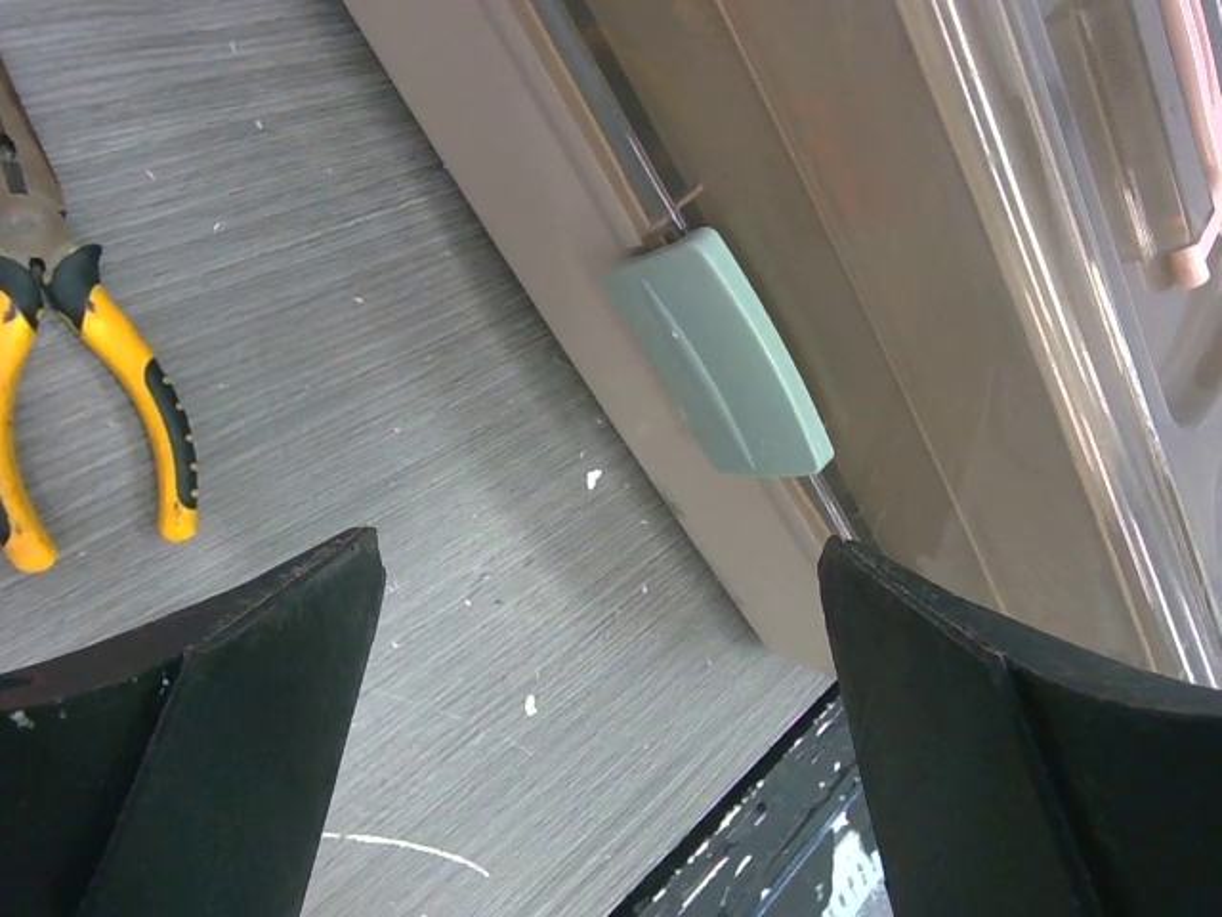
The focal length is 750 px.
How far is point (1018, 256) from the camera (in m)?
0.199
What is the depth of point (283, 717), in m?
0.104
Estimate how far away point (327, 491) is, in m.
0.285
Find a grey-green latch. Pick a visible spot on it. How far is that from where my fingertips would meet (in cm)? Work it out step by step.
Where the fingertips would meet: pixel (600, 547), depth ≈ 14.9 cm
Grey-green latch: pixel (684, 297), depth ≈ 23.0 cm
Forward = object depth − fingertip depth = 23.0 − 14.9 = 8.1 cm
Right of the fingertips ≈ 2.5 cm
Down from the fingertips ≈ -6.8 cm
Total distance = √(forward² + right² + down²) = √(8.1² + 2.5² + (-6.8)²) = 10.9 cm
